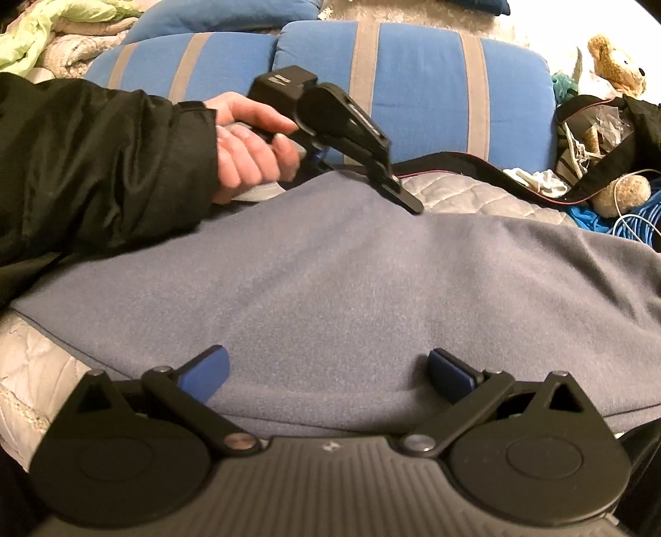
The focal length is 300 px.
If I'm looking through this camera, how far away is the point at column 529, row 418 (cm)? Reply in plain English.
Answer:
Relative to the camera, the point at column 529, row 418 sits at a depth of 5.6 cm.
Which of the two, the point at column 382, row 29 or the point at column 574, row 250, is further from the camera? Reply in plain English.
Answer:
Of the point at column 382, row 29 and the point at column 574, row 250, the one with the larger depth is the point at column 382, row 29.
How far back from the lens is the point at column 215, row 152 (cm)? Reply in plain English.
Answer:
Relative to the camera, the point at column 215, row 152 sits at a depth of 22.1 cm.
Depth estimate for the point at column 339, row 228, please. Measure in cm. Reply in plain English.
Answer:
Seen from the camera, the point at column 339, row 228 lies at a depth of 21.2 cm.
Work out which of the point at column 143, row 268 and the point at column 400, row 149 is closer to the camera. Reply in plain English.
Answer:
The nearer to the camera, of the point at column 143, row 268 and the point at column 400, row 149, is the point at column 143, row 268.
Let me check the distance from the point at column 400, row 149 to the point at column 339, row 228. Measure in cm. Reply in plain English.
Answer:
Taking depth into account, the point at column 400, row 149 and the point at column 339, row 228 are 35.8 cm apart.
